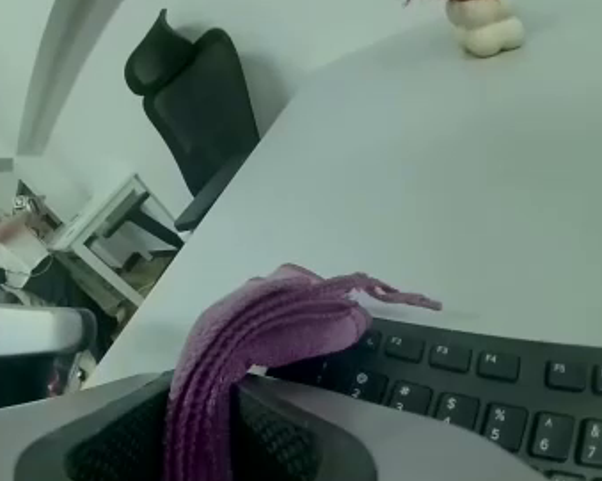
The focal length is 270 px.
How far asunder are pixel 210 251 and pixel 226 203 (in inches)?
3.84

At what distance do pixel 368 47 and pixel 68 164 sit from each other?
199.4 cm

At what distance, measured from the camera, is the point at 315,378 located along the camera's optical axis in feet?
0.413

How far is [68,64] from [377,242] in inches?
58.52

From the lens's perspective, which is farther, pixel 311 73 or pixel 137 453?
pixel 311 73

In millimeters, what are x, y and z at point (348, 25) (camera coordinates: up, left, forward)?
(544, -161, 620)

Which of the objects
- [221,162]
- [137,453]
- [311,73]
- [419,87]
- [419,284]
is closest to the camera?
[137,453]

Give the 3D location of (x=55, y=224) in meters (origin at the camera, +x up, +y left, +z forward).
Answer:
(0.185, 2.505, 2.020)

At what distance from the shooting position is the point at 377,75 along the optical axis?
1.523ft

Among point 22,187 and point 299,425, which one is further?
point 22,187

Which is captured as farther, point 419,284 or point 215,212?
point 215,212

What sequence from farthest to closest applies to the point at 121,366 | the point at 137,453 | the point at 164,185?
the point at 164,185
the point at 121,366
the point at 137,453

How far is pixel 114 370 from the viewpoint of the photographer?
21.2 centimetres

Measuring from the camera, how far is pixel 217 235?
1.045ft

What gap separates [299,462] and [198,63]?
2.912 feet

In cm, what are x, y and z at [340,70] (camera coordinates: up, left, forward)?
(40.0, -11.4, 60.9)

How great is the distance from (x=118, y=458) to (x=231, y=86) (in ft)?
2.700

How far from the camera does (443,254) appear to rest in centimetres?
17.4

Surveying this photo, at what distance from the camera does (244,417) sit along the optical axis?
8.3 centimetres

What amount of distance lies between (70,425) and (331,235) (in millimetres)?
212

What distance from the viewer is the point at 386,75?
441mm

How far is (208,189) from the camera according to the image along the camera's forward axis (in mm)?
529

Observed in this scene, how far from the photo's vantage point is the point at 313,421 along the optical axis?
7.0 cm
